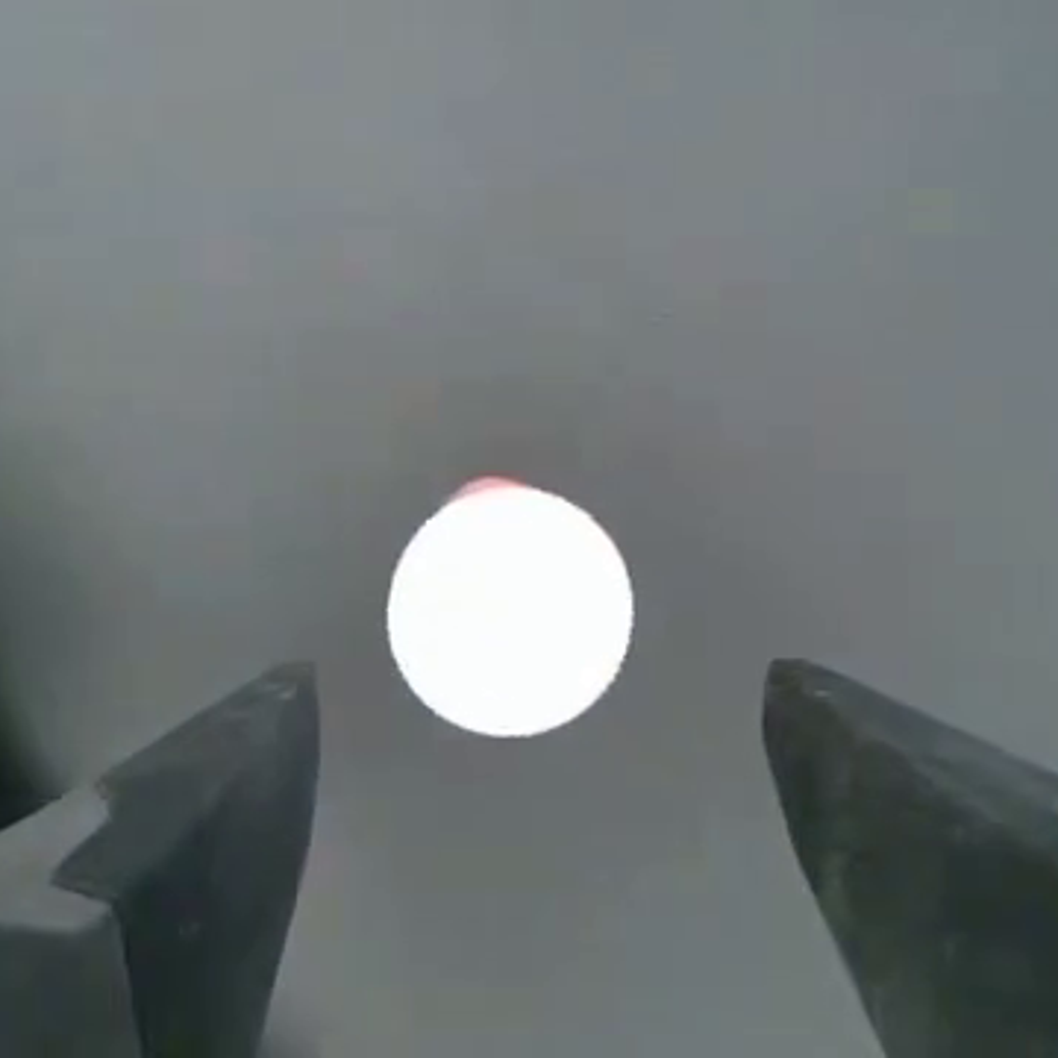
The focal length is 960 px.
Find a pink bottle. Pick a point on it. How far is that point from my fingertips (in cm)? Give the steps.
Where the fingertips would meet: pixel (533, 704), depth: about 11.0 cm
Pink bottle: pixel (512, 606), depth: about 10.3 cm
Ahead = object depth - fingertip depth = 10.3 - 11.0 = -0.7 cm
Right of the fingertips: about -0.3 cm
Down from the fingertips: about -1.2 cm
Straight-line distance = sqrt(ahead^2 + right^2 + down^2) = sqrt((-0.7)^2 + (-0.3)^2 + (-1.2)^2) = 1.4 cm
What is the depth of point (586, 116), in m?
0.155
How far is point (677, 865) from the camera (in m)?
0.174
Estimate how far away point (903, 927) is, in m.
0.077
